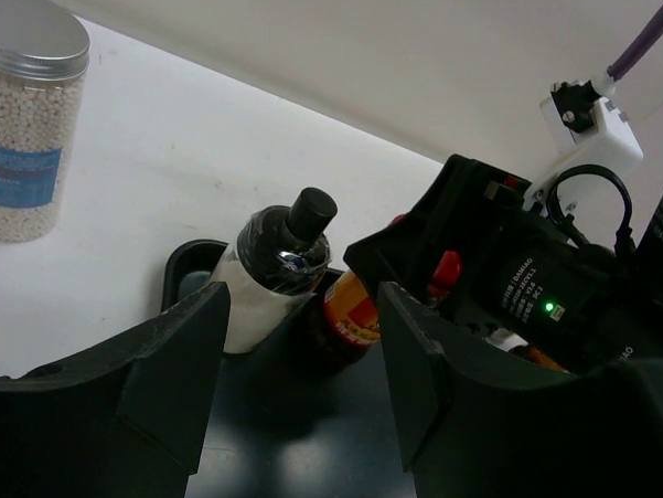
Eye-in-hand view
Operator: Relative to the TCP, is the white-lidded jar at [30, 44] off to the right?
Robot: no
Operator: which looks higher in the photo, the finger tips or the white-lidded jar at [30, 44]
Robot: The white-lidded jar at [30, 44].
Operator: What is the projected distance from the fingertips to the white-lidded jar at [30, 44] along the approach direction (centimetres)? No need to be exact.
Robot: About 12 centimetres.
